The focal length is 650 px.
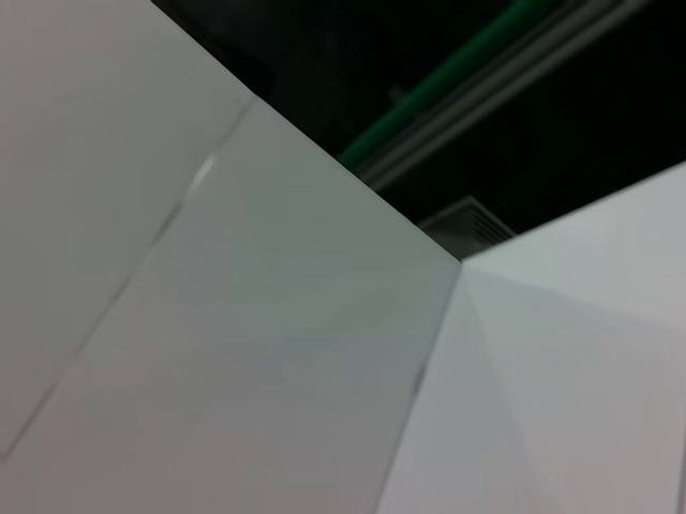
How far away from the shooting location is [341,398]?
2.532 feet

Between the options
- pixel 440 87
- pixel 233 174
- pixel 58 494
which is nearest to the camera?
pixel 58 494

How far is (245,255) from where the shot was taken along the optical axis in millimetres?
757

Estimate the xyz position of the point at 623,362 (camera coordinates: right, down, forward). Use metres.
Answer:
(0.249, 0.095, 0.597)

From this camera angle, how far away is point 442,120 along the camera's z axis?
2.019 m

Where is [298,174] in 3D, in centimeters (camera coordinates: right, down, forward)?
(-6.7, -11.0, 84.1)

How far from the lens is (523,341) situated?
29.18 inches

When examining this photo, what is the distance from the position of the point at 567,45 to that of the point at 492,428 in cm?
120.7

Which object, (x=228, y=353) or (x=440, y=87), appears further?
(x=440, y=87)

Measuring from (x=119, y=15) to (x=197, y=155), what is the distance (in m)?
0.182

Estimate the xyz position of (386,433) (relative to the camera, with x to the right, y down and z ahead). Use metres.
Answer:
(0.044, 0.213, 0.794)

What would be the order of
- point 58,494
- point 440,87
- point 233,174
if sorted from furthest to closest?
point 440,87 > point 233,174 > point 58,494

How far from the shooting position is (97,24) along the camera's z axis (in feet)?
2.405

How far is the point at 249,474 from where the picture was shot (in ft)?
2.209

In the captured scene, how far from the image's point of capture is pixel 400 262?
89.9cm

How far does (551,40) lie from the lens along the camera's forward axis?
5.282 ft

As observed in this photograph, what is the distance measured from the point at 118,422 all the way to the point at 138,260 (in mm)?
165

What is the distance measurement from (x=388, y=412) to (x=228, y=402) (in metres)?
0.215

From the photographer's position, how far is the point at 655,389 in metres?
0.549

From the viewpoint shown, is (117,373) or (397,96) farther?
(397,96)

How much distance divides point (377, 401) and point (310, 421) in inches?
4.06

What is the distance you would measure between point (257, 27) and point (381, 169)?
25.79 inches

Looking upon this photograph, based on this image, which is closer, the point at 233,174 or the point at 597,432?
the point at 597,432
